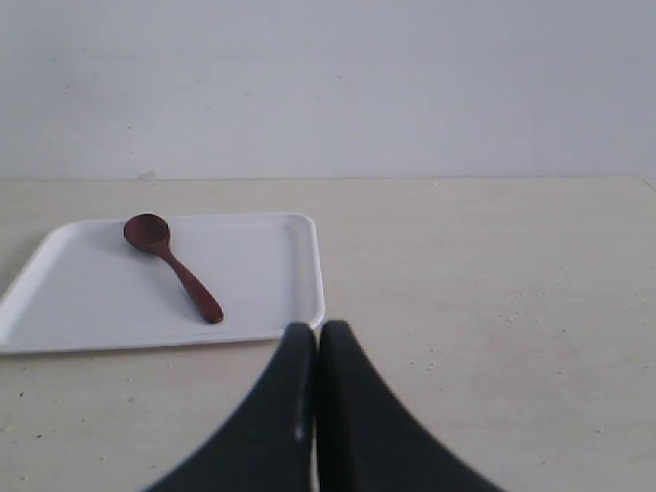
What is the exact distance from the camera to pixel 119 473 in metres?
0.345

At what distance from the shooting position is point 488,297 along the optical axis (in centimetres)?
48.8

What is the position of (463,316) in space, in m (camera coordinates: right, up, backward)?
(0.109, -0.056, -0.467)

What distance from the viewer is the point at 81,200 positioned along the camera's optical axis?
65.0 centimetres

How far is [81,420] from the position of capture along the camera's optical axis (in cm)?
37.9

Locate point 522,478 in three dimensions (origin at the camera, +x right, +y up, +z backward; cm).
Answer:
(11.1, -13.2, -34.1)

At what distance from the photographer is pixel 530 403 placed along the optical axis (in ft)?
1.274

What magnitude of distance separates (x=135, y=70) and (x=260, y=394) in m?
0.612

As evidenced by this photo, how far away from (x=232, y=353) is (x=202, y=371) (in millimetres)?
26

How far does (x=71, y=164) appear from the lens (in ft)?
2.247

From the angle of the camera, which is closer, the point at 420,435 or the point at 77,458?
the point at 420,435

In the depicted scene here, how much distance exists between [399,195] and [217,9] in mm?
280

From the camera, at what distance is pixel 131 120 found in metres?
0.656

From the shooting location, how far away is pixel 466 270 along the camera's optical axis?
0.522 meters

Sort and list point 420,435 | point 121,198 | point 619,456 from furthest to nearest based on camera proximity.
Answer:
point 121,198 > point 619,456 > point 420,435

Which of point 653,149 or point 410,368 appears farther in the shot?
point 653,149

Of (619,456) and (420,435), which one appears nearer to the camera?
(420,435)

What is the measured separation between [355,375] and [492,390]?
331 mm

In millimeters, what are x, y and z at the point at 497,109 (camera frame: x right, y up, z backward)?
(193, 156, -651)

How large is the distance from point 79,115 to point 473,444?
54.4cm

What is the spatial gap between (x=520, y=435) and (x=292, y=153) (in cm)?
41.7

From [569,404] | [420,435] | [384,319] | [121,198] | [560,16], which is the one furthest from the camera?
[121,198]

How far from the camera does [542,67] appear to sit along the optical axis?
62.4cm
